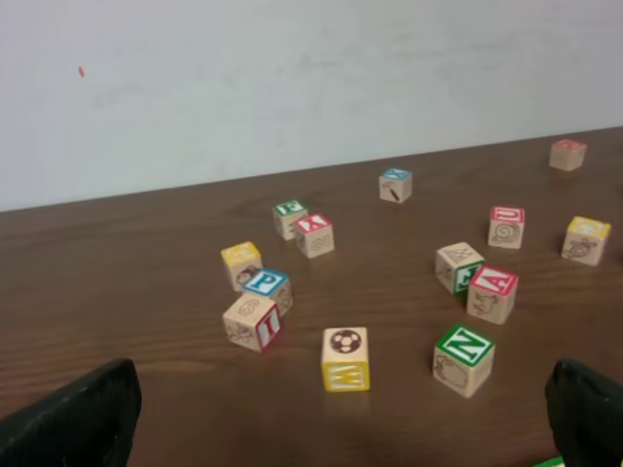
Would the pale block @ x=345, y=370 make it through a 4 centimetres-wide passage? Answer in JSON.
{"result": true}
